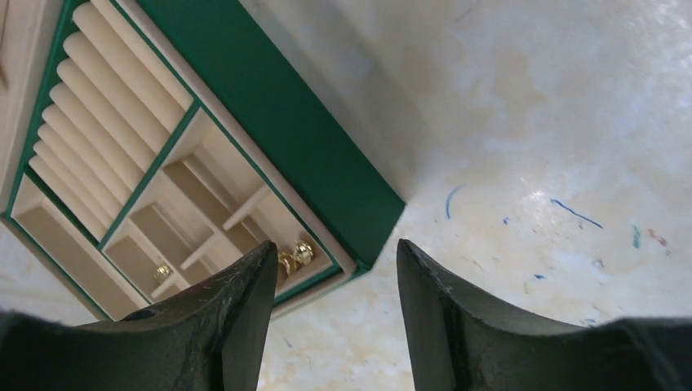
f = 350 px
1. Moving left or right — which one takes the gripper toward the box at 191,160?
Left.
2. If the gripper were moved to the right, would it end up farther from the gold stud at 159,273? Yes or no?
Yes.
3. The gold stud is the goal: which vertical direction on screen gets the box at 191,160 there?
Down.
